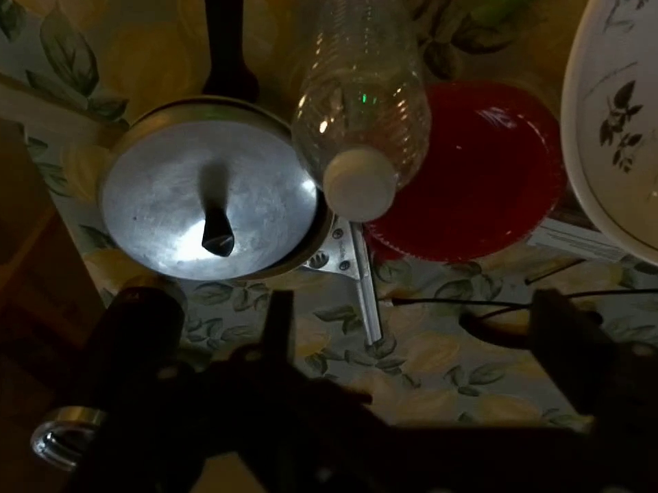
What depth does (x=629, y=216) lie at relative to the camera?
13.93 inches

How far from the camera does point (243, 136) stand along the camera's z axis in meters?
0.314

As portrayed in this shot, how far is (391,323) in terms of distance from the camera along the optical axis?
526mm

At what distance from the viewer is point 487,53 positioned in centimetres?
33.7

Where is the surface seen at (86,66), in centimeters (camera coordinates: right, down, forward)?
(-17.6, -13.1, 36.4)

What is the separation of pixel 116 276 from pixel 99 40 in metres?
0.233

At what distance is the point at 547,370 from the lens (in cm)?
15.4

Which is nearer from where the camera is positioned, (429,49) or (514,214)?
(429,49)

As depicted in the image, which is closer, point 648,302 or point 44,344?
point 648,302

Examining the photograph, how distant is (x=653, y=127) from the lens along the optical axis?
1.146 feet

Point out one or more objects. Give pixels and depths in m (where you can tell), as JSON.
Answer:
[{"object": "lidded pot", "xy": [189, 189], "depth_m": 0.330}, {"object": "bottle", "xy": [360, 116]}, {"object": "red dish", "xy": [469, 172], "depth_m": 0.383}]

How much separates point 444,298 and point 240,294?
0.666 ft

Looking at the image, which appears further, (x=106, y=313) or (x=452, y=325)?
(x=452, y=325)

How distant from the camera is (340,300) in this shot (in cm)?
50.7

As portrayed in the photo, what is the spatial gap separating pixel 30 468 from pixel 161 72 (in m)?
1.096

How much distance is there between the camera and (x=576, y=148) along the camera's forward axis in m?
0.306

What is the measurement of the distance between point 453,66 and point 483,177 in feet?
0.283

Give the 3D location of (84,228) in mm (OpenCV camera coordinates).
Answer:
(-226, -17, 463)
